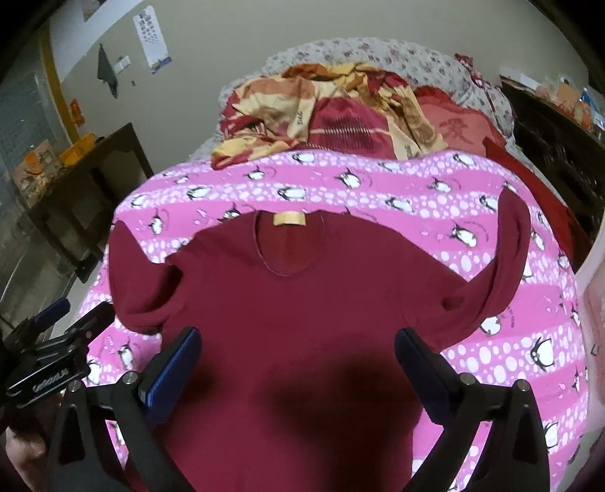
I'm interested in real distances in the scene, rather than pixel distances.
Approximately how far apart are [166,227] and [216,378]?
311 millimetres

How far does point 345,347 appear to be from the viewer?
10.01 inches

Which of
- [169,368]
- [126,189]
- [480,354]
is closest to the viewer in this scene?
[169,368]

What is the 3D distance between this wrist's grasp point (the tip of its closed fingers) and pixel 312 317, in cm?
15.9

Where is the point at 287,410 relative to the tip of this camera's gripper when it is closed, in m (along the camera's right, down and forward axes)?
(-0.014, 0.131, 0.093)

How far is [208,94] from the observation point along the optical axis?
1.05 meters

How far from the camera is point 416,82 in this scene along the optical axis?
597mm

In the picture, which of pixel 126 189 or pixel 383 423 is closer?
pixel 383 423

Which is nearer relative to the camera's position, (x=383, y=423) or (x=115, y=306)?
(x=383, y=423)

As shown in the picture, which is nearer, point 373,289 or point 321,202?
point 373,289

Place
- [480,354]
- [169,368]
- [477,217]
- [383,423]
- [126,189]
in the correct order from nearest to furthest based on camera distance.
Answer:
1. [169,368]
2. [383,423]
3. [480,354]
4. [477,217]
5. [126,189]

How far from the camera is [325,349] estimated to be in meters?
0.26

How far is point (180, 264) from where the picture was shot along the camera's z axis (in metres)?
0.37

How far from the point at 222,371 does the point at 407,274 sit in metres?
0.27

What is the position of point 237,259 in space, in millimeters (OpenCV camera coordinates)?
(-94, -2, 349)

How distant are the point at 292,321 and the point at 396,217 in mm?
222

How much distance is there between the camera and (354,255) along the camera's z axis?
30.8 centimetres

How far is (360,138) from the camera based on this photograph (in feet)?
2.12

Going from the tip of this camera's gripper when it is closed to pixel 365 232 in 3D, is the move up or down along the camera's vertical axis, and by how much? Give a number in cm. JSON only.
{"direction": "up", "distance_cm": 7.6}

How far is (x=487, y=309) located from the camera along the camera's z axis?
214 millimetres

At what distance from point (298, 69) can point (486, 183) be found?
722 millimetres

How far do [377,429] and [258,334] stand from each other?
0.19m

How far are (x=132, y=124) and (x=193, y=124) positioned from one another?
1.936ft

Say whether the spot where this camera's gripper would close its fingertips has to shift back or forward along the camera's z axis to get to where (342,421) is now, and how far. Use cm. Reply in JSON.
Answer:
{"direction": "forward", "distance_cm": 7.4}

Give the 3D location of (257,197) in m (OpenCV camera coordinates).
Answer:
(-0.072, -0.111, 0.396)

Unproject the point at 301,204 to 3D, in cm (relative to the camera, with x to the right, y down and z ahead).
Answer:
(0.4, -9.0, 37.1)

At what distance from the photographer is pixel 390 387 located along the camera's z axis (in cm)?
21.5
